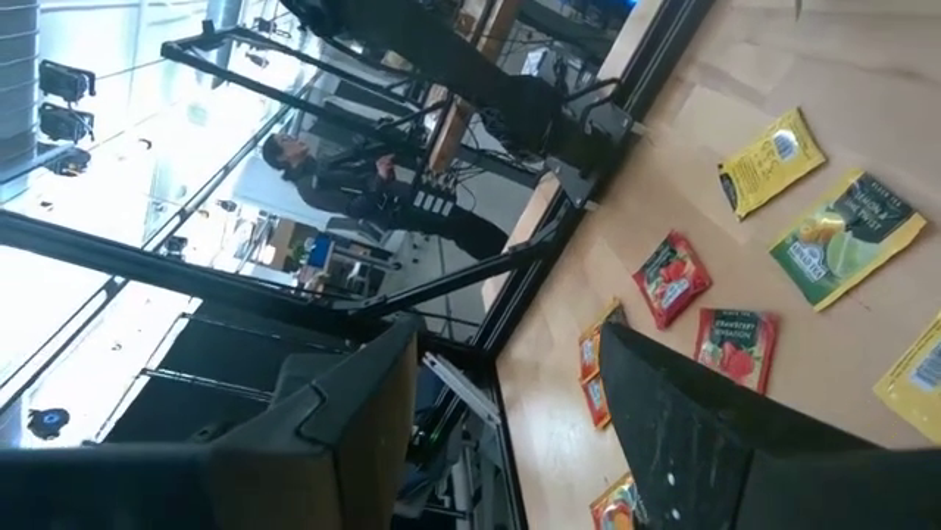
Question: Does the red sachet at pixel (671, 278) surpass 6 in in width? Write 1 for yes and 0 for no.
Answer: 0

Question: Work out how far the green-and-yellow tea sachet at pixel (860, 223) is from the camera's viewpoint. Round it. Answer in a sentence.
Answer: In camera coordinates, the green-and-yellow tea sachet at pixel (860, 223) has a depth of 11 in.

